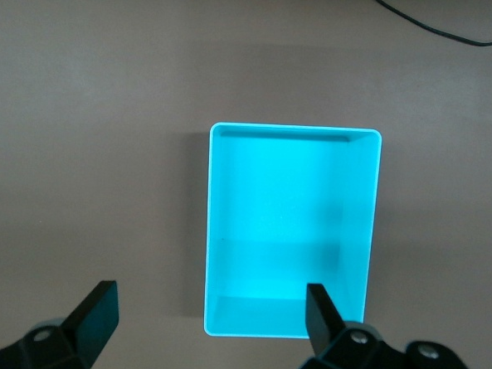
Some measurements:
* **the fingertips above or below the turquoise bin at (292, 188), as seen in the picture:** below
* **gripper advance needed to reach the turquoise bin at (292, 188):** 396 mm
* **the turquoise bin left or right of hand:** right
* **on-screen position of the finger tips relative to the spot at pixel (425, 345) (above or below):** above
